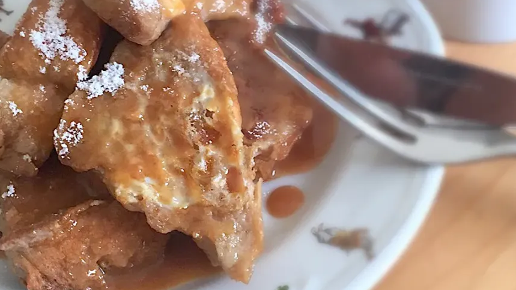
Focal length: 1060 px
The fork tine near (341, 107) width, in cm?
Probably around 0.4 cm.
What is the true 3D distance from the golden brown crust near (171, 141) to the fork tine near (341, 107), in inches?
Around 2.4 in, point to point.
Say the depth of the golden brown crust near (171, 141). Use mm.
Approximately 302 mm.
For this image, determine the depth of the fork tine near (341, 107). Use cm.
33.4 cm.
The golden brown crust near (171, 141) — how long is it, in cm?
My estimate is 7.4 cm.
